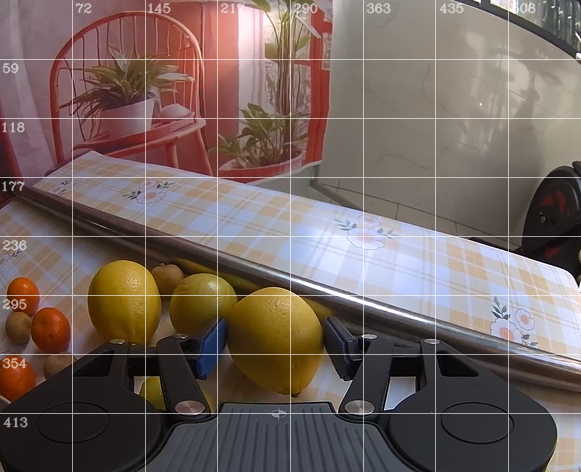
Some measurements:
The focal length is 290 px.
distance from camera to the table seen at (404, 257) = 26.6 cm
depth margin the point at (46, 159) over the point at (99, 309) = 34.5 cm
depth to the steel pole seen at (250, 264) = 20.8 cm
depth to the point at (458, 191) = 111.8 cm
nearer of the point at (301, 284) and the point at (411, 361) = The point at (411, 361)
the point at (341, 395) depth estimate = 15.7 cm
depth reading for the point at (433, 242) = 28.9 cm
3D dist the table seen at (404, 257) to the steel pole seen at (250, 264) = 15.3 cm
